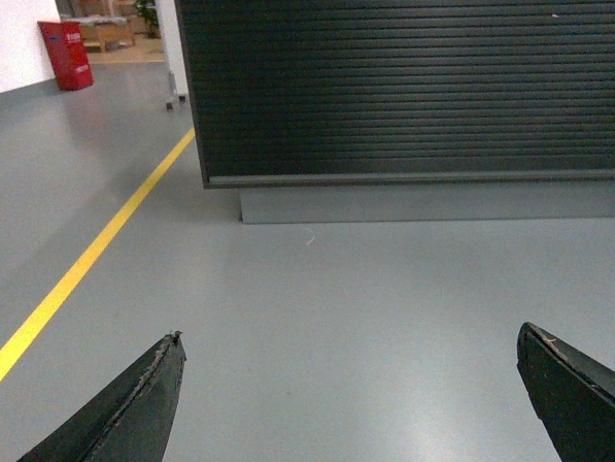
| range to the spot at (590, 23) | 1022 millimetres. |
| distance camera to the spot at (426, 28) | 1023 millimetres. |
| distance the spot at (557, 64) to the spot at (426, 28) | 355 millimetres. |
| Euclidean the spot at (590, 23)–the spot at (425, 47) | 400 millimetres. |
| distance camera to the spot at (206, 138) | 1166 millimetres. |
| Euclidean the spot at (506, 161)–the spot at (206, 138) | 846 millimetres. |
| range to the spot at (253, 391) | 777 millimetres. |
